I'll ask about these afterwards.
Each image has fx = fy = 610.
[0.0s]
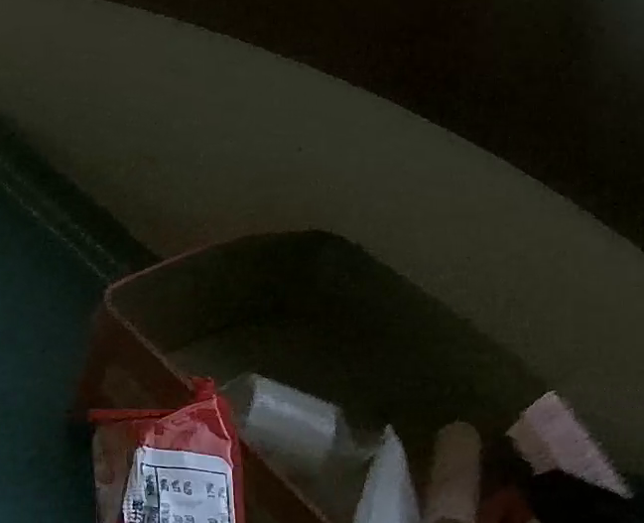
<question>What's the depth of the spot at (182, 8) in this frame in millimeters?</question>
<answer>around 341 millimetres</answer>
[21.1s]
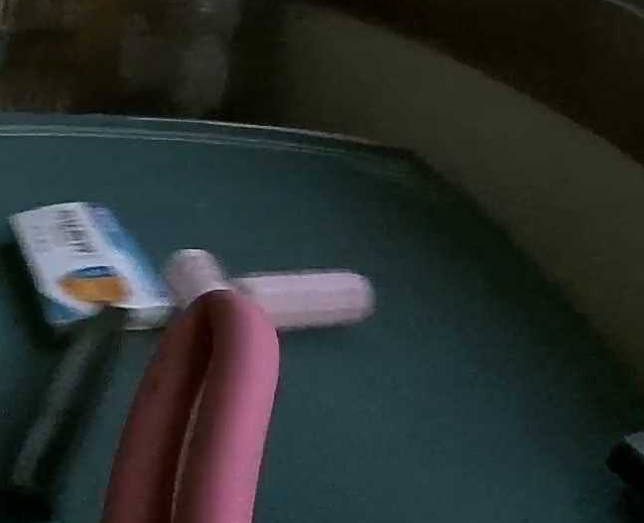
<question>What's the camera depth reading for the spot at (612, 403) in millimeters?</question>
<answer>around 376 millimetres</answer>
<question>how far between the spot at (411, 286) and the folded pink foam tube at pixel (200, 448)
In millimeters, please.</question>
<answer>around 299 millimetres</answer>
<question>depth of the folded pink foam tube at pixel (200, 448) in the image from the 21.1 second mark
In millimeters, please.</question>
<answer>around 108 millimetres</answer>
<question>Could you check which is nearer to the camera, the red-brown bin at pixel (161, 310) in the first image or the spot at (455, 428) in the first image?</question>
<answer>the red-brown bin at pixel (161, 310) in the first image</answer>
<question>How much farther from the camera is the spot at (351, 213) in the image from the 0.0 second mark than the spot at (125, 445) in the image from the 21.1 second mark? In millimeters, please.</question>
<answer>223 millimetres</answer>
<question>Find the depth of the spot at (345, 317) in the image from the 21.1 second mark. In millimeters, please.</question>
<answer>around 303 millimetres</answer>
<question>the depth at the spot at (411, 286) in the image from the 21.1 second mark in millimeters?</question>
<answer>around 395 millimetres</answer>
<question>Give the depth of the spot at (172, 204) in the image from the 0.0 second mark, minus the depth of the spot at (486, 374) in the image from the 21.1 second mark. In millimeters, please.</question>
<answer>54 millimetres</answer>
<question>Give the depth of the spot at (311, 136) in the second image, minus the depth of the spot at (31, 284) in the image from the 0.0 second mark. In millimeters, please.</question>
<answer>280 millimetres</answer>
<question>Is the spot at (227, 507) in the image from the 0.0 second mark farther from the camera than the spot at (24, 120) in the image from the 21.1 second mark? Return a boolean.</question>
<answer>false</answer>
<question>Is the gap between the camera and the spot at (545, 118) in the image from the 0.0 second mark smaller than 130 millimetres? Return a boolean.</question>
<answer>false</answer>
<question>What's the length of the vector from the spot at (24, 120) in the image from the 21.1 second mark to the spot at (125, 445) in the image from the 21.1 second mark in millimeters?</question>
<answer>around 376 millimetres</answer>
